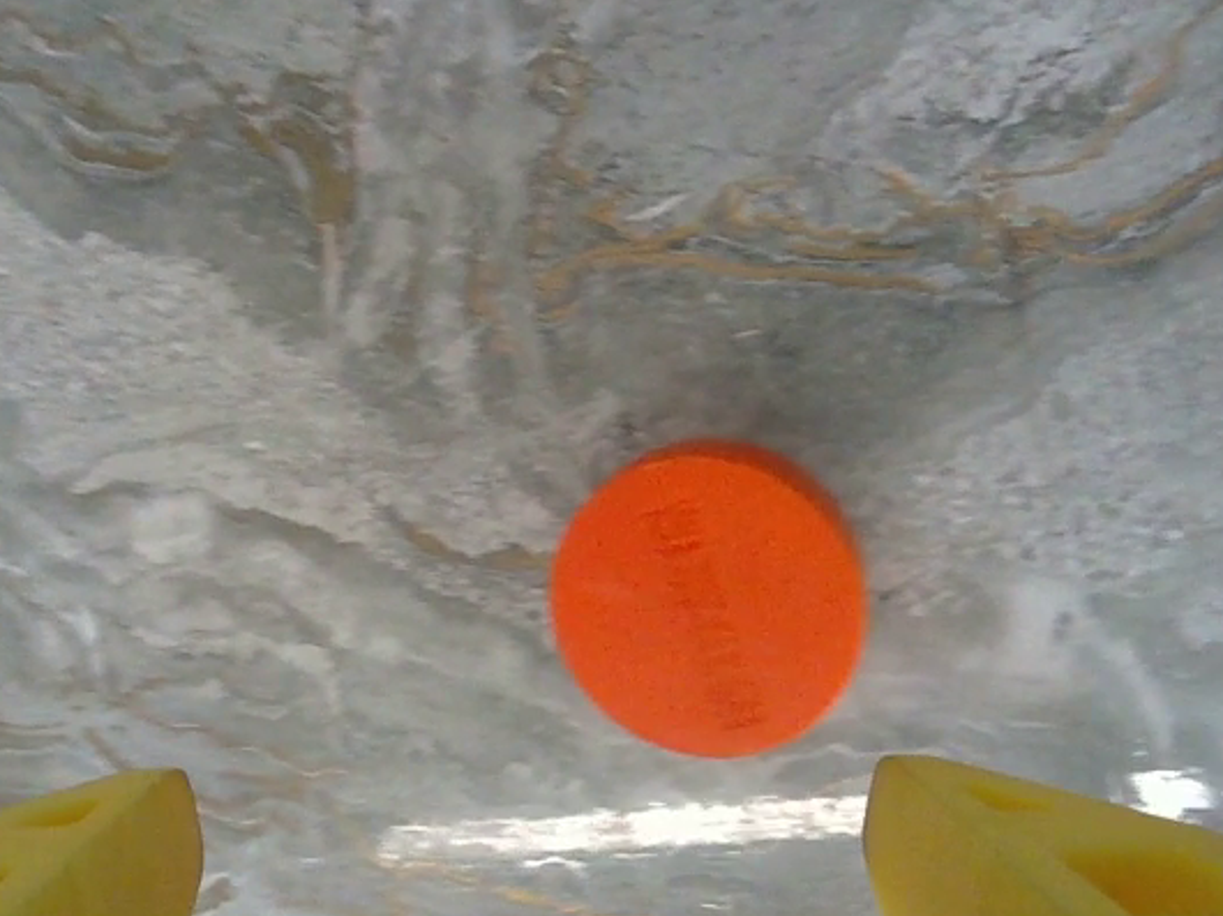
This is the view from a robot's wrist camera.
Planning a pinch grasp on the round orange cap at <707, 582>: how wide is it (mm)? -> 50
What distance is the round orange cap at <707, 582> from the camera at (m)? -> 0.14
